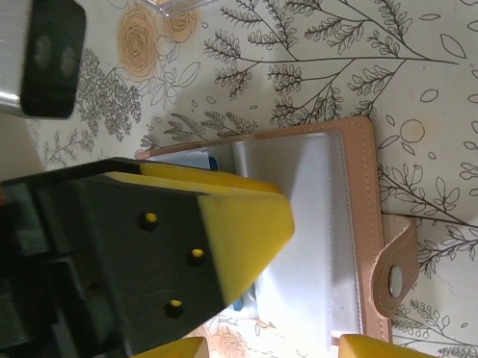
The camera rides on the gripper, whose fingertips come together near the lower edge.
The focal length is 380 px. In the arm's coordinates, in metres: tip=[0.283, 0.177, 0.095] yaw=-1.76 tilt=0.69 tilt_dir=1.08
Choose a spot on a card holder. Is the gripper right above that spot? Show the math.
Card holder: pixel (347, 268)
Going straight down, the gripper lands at: (397, 254)
Gap right in the image: about -0.020 m
Gap up in the image: about -0.009 m
Image right, in the arm's axes = (cos(yaw), sin(yaw)) = (cos(-1.76), sin(-1.76)) = (-0.188, -0.982)
Image up, in the arm's axes = (-sin(yaw), cos(yaw)) = (0.982, -0.188)
Move = gap right * image right + gap up * image up = -0.020 * (-0.188, -0.982) + (-0.009) * (0.982, -0.188) = (-0.005, 0.021) m
New position = tip + move = (0.283, 0.177) + (-0.005, 0.021) = (0.278, 0.198) m
Length of the move = sqrt((-0.005)^2 + 0.021^2) = 0.022 m
Lined up (within 0.02 m)? 0.022 >= 0.02, so no
